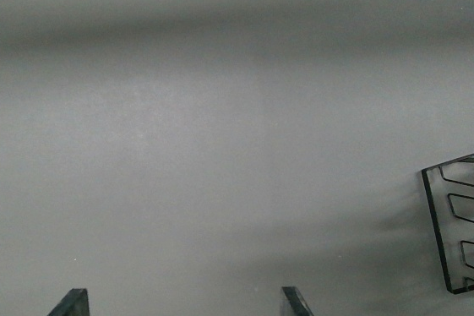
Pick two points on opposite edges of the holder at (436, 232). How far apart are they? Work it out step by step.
Real size ≈ 22.5 cm
Edge pixels: (447, 161), (447, 290)
Size in pixels = 290 - 161 = 129 px
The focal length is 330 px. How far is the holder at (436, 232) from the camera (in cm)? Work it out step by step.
Depth = focal length × real size / size in pixels = 330 × 22.5 / 129 = 57.6 cm
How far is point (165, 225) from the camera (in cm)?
57.6
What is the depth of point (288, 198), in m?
0.567
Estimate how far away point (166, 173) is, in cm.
56.9
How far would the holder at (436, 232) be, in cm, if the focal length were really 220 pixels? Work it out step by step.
Depth = focal length × real size / size in pixels = 220 × 22.5 / 129 = 38.4 cm
